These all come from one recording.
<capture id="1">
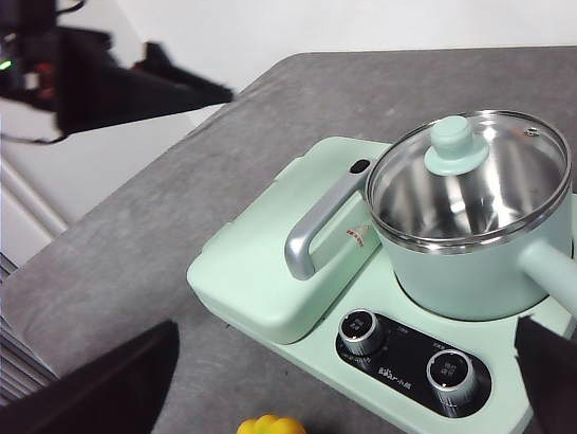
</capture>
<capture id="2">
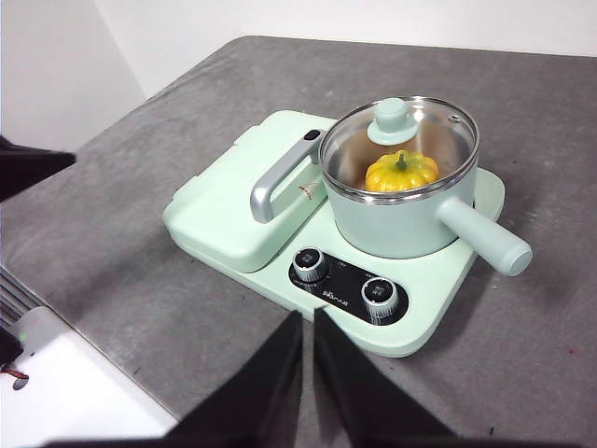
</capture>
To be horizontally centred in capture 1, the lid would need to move left.
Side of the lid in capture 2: right.
